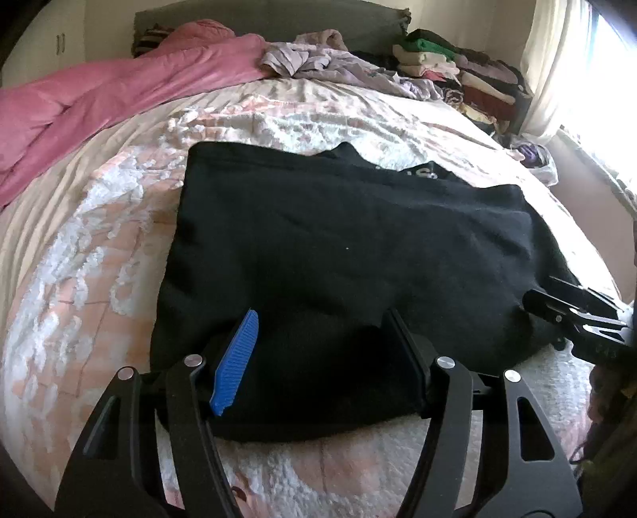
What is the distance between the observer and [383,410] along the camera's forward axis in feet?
0.325

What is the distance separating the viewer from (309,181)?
0.194 metres

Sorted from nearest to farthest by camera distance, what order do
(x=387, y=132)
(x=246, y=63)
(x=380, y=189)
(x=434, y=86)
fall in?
(x=380, y=189), (x=387, y=132), (x=246, y=63), (x=434, y=86)

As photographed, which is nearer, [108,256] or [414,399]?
[414,399]

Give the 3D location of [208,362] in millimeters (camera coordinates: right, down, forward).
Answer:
(-38, 37, 72)

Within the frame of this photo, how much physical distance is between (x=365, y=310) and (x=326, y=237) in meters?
0.054

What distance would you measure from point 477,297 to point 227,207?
18.0 centimetres

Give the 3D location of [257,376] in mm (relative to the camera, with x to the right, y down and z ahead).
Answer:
(-27, 55, 98)

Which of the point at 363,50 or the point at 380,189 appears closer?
the point at 380,189

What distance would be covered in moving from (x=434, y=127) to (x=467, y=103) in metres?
1.179

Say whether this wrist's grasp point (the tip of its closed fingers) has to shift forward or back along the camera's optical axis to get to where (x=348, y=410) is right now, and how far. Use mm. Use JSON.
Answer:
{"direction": "back", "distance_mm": 34}

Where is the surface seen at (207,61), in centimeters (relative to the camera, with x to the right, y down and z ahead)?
(-34.0, -59.0, 52.1)

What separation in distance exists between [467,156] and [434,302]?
0.413m

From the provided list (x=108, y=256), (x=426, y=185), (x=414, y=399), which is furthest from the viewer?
(x=426, y=185)

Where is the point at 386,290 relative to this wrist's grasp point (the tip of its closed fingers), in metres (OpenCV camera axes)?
(0.039, -0.014, 0.004)

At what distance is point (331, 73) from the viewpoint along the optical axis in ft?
2.223

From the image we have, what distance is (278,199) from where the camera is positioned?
17.2 cm

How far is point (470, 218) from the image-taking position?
0.195 meters

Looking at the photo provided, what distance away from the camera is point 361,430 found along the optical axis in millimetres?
102

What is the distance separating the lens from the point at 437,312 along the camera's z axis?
0.418 feet

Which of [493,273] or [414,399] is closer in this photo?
[414,399]

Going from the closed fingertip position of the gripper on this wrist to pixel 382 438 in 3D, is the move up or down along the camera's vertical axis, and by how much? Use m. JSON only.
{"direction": "down", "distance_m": 0.063}

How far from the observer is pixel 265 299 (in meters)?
0.124

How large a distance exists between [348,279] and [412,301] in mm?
39

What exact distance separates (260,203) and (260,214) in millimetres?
11

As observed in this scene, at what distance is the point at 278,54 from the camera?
612 mm

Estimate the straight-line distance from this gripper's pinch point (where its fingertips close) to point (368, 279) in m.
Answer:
0.036
